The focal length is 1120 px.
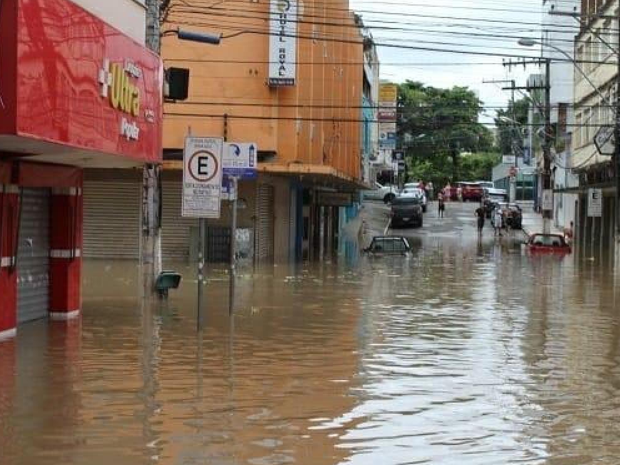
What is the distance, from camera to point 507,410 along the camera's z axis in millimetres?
11072

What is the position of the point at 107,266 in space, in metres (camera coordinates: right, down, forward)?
(-6.65, 1.11, 36.98)

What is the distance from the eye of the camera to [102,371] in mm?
13133

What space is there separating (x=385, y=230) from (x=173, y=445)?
6137 centimetres

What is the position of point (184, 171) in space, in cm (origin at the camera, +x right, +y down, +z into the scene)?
(-180, -88, 1610)

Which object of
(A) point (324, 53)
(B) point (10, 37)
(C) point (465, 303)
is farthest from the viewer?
(A) point (324, 53)

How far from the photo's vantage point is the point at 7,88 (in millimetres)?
12052

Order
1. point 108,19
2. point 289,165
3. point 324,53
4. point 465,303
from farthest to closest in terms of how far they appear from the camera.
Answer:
point 324,53 > point 289,165 > point 465,303 > point 108,19

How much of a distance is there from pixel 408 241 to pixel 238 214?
2083 centimetres

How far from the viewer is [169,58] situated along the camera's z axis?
39878 mm

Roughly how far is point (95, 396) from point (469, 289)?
18.4m

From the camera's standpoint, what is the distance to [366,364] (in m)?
14.2

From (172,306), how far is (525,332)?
284 inches

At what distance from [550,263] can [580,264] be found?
1.23 meters

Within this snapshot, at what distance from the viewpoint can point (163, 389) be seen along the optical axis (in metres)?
12.0

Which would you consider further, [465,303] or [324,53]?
[324,53]

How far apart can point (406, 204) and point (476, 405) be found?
59.1 metres

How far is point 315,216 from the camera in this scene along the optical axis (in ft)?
165

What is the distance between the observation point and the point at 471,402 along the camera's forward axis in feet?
37.8

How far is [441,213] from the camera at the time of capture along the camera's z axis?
7921 centimetres

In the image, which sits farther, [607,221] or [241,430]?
[607,221]

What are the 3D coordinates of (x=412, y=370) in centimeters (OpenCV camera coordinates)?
(126, 170, 1375)

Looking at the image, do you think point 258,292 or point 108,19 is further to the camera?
point 258,292
